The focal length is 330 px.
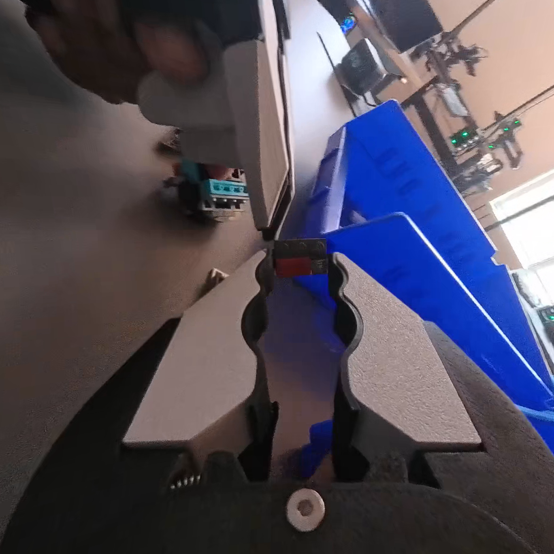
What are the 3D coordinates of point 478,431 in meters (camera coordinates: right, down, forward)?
(0.042, 0.032, 0.062)

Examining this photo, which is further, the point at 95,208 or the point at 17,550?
the point at 95,208

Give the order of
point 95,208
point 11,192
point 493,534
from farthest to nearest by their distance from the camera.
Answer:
point 95,208 > point 11,192 > point 493,534

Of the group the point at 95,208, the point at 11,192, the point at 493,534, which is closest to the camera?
the point at 493,534

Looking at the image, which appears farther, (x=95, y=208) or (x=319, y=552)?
(x=95, y=208)

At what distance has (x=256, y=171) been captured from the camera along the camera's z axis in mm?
129

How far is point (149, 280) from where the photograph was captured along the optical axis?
0.582ft

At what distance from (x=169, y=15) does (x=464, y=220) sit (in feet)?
1.25

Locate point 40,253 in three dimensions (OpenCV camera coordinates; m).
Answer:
(-0.099, -0.009, 0.150)

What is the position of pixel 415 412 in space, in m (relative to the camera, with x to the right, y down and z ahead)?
(0.030, 0.029, 0.067)

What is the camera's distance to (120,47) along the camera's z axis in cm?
16.0

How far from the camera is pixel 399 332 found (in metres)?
0.09

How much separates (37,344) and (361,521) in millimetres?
136

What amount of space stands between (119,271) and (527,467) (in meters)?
0.17

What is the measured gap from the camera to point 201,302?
0.10m

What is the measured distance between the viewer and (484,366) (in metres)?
0.26

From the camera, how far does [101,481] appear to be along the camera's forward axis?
59 millimetres

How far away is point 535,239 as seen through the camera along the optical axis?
313.6 cm

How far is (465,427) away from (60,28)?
0.22 metres

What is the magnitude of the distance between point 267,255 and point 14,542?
97 millimetres

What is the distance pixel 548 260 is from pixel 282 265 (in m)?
4.03

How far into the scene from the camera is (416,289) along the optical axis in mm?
223
